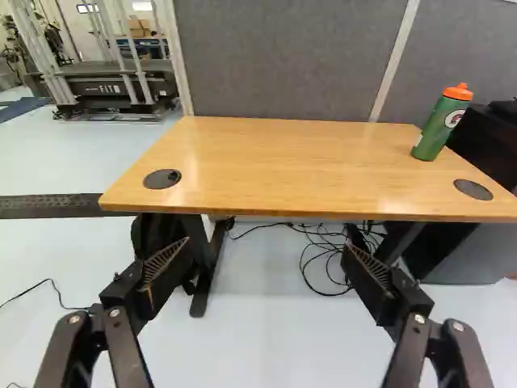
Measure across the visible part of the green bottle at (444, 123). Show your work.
Physical size ≈ 7.2 cm
Endpoints: (430, 115), (453, 128)
Apparent size = sqrt((453 - 430)^2 + (128 - 115)^2) = 26 px
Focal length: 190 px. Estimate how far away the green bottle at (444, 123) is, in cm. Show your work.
Distance from the camera = focal length * physical size / apparent size = 190 * 7.2 / 26 = 52.6 cm
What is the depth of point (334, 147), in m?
0.668
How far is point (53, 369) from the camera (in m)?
0.076
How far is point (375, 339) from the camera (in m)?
0.805
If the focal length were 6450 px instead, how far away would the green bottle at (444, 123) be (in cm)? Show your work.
Distance from the camera = focal length * physical size / apparent size = 6450 * 7.2 / 26 = 1786.2 cm
